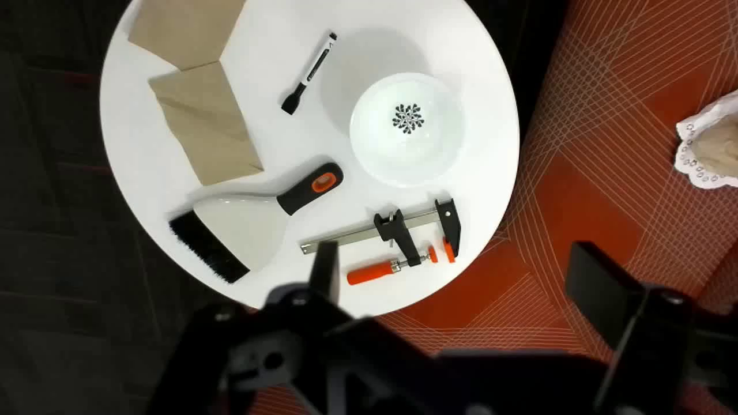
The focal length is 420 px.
**Question:** How far is the white bowl at (406,131) from where the picture was taken?
[a] 0.959 metres [b] 0.583 metres
**Answer:** b

**Question:** I need the actual distance from the marker at (290,104) to the white bowl at (406,131), not the on-screen one.
[a] 0.081 metres [b] 0.161 metres [c] 0.317 metres
**Answer:** b

**Question:** Please tell me the depth of the marker at (290,104) as seen from the camera.
[a] 0.569 metres [b] 1.106 metres [c] 2.148 metres [d] 0.293 metres
**Answer:** a

**Question:** Tell me how wide the white bowl at (406,131) is.
[a] 0.142 metres [b] 0.070 metres [c] 0.035 metres
**Answer:** a

